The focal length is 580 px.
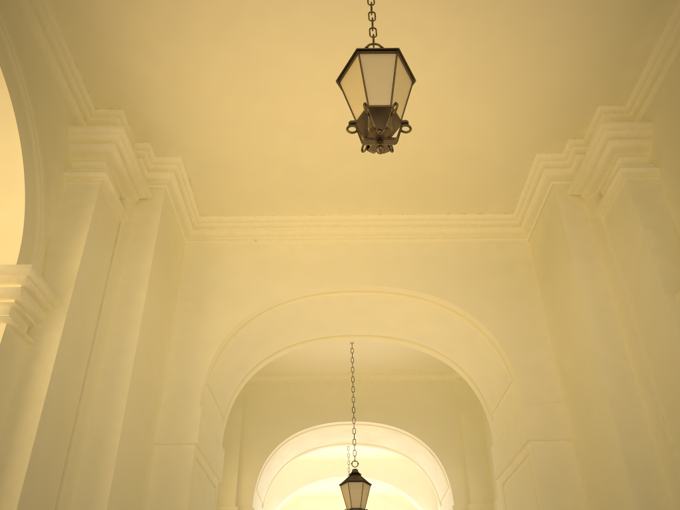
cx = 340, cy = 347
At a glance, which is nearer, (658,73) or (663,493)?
(663,493)

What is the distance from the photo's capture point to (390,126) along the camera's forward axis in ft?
11.0

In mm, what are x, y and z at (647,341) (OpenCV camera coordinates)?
(2825, -56, 5337)

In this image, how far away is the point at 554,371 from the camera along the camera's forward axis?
6.66 m

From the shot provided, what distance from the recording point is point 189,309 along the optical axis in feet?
23.2

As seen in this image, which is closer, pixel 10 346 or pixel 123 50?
pixel 10 346

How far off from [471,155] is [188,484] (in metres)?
4.80

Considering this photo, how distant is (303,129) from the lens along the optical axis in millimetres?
6342

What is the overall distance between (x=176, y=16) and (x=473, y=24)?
2702 mm

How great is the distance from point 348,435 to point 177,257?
5.92 m

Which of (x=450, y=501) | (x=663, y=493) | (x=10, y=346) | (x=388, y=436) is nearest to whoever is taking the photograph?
(x=10, y=346)

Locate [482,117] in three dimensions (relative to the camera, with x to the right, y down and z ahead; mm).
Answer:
(1525, -2468, 6224)

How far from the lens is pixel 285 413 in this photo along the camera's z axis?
1126 cm

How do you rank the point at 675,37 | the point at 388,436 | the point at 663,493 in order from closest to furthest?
the point at 663,493
the point at 675,37
the point at 388,436

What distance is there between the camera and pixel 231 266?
7.39 meters

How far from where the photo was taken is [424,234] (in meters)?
7.54

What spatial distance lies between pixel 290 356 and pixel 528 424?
549 cm

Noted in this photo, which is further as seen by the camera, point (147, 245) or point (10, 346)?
point (147, 245)

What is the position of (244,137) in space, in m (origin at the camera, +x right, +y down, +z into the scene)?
(-1.05, -2.33, 6.42)

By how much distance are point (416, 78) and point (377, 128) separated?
271 centimetres

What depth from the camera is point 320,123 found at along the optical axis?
6.28 m

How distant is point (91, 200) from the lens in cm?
558

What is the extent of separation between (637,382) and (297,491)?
11.8m
